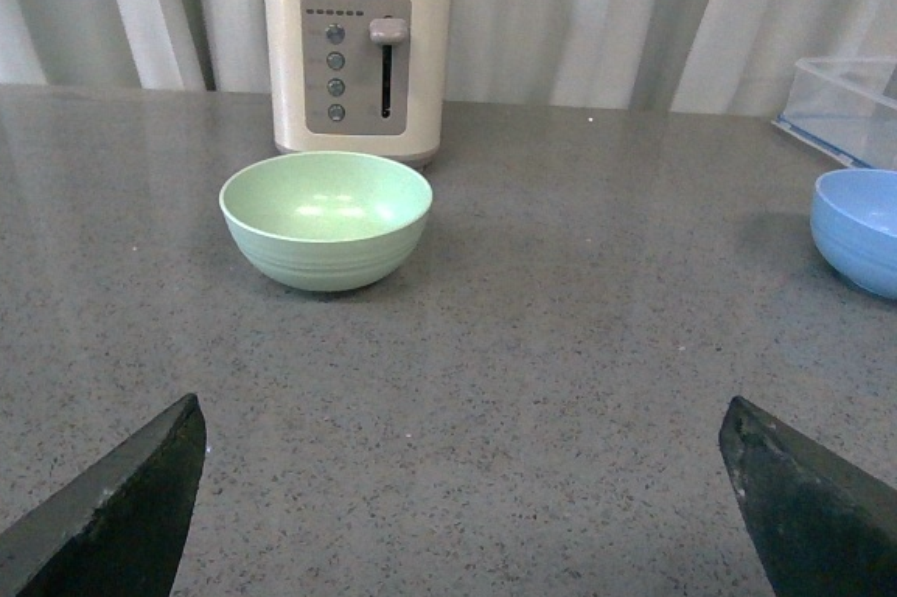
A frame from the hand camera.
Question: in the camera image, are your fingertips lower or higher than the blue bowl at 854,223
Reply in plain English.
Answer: The fingertips are lower in the camera image.

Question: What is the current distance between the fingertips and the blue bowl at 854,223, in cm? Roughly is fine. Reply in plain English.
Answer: Straight-line range from the fingertips to the blue bowl at 854,223: 42 cm.

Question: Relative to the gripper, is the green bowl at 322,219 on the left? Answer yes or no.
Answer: yes

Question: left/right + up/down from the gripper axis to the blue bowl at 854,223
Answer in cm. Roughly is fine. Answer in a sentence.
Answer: The alignment correction needed for the blue bowl at 854,223 in the gripper's own frame is 29 cm to the right and 10 cm down.

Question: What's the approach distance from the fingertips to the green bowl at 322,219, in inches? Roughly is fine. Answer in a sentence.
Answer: In the gripper's forward direction, the gap from the tips to the green bowl at 322,219 measures 14 in.

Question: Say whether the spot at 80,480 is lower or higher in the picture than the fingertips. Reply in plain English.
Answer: The spot at 80,480 is lower in the picture.

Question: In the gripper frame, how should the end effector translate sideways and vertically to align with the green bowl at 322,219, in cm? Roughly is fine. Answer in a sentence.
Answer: The alignment correction needed for the green bowl at 322,219 in the gripper frame is 6 cm to the left and 12 cm down.

